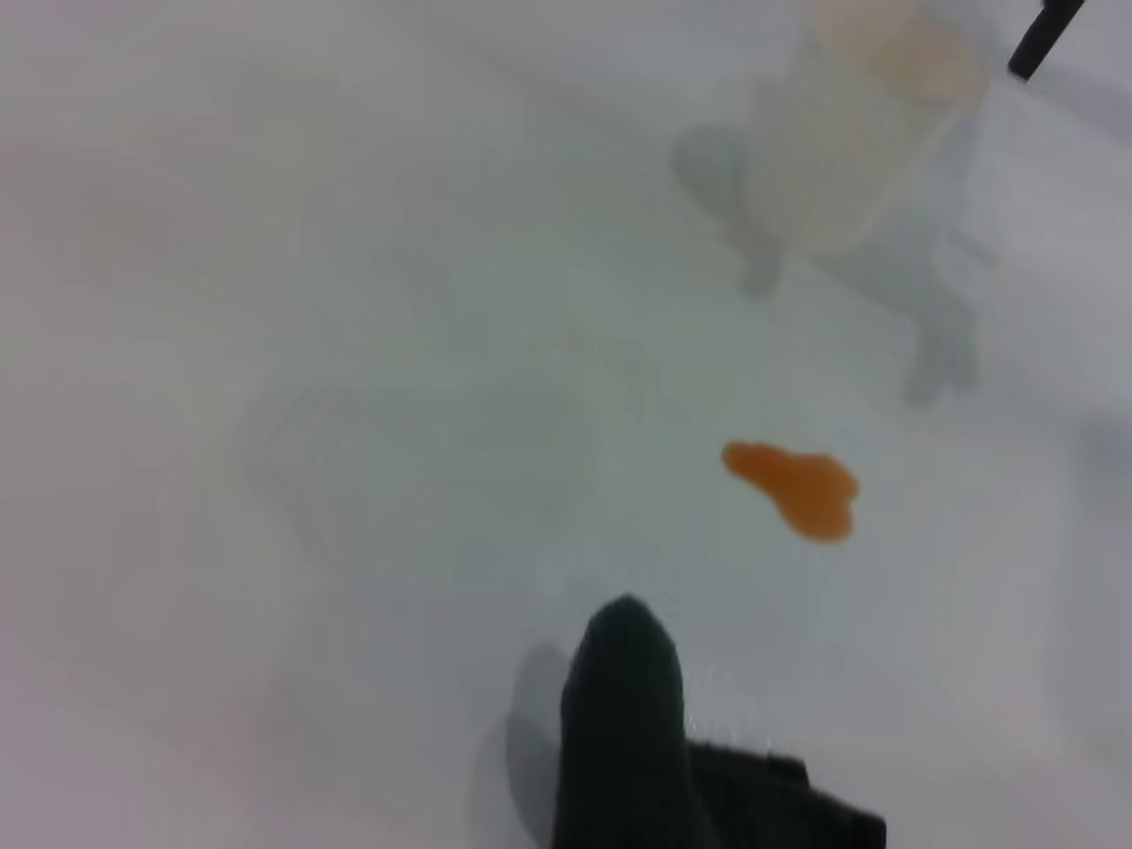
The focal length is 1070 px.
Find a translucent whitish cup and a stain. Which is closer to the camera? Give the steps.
Translucent whitish cup: pixel (910, 71), depth: about 40.4 cm
Stain: pixel (810, 487), depth: about 34.7 cm
Comparison: 34.7 < 40.4
Answer: stain
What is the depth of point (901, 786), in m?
0.29
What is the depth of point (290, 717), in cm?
25.2
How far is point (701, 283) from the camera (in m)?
0.40
